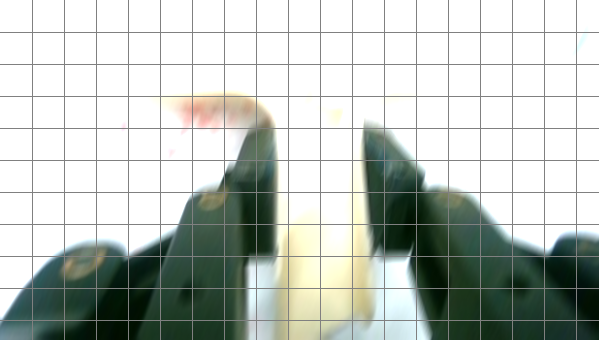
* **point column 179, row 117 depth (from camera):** 0.11 meters
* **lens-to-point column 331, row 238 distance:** 0.09 meters
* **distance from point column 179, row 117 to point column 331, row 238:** 0.07 meters
